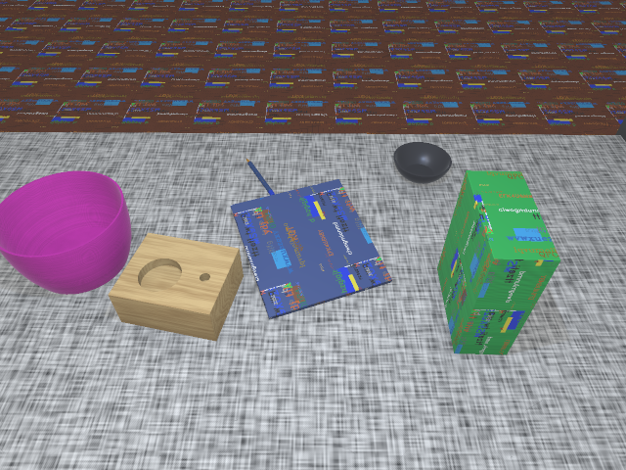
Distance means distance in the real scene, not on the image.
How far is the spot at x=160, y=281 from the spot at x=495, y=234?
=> Approx. 0.37 m
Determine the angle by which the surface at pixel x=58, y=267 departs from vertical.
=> Approx. 3 deg
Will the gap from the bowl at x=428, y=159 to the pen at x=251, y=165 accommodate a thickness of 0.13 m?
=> Yes
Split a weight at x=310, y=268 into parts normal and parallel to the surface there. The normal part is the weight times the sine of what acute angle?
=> Approx. 81 deg
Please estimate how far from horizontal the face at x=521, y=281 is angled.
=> Approx. 90 deg
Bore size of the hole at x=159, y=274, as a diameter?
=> Approx. 0.05 m
